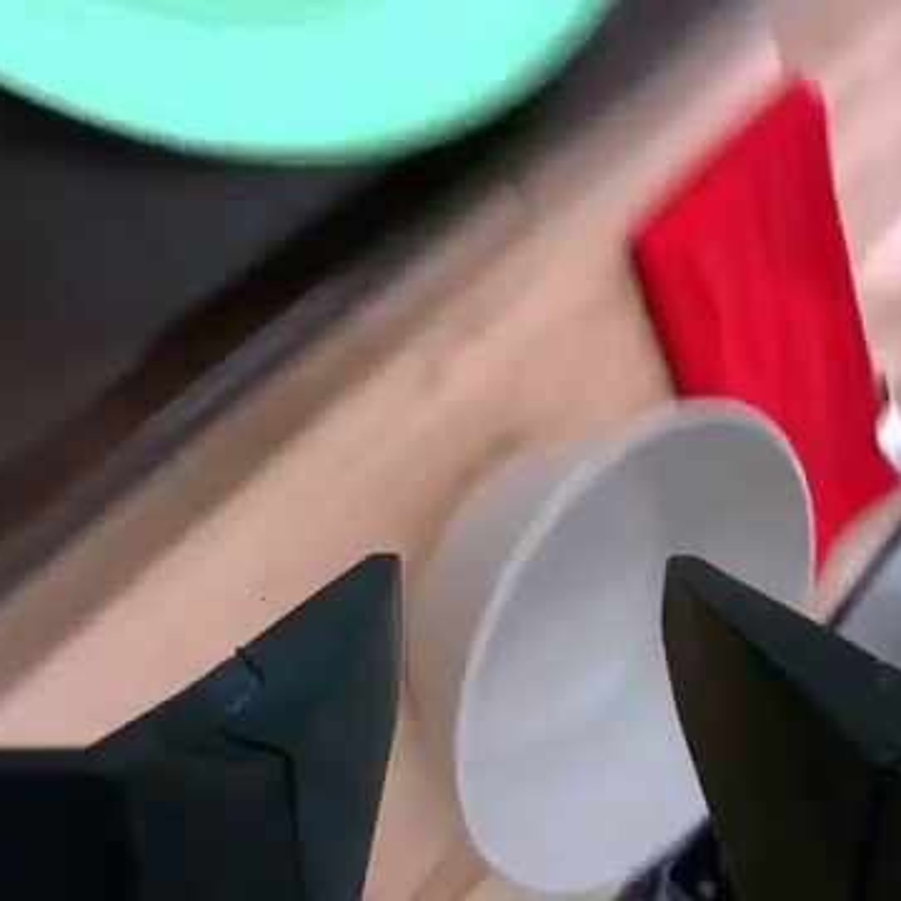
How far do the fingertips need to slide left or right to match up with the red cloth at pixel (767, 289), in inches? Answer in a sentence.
To be in line with the red cloth at pixel (767, 289), the fingertips should slide 4.6 inches right.

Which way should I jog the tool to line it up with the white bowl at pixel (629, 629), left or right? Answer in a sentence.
In the photo, the white bowl at pixel (629, 629) is found to the right of the gripper.

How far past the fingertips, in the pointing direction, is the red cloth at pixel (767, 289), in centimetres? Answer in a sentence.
Along the gripper's pointing direction, the red cloth at pixel (767, 289) lies ahead of the fingertips by 25.6 centimetres.

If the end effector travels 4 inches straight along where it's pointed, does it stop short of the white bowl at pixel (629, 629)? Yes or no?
yes

